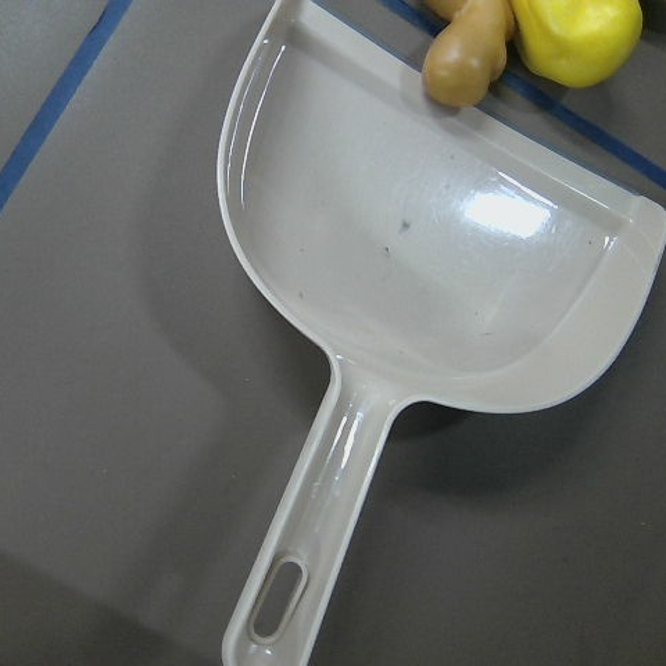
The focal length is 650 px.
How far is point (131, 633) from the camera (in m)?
0.308
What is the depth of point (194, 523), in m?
0.315
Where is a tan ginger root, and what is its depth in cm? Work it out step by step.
Pixel: (466, 58)
Edges: (428, 53), (505, 53)
Size in pixels = 505 - 428 = 77 px
Real size ~ 3.9 cm
Distance from the camera = focal length * real size / size in pixels = 650 * 3.9 / 77 = 32.9 cm
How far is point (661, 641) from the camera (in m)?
0.352
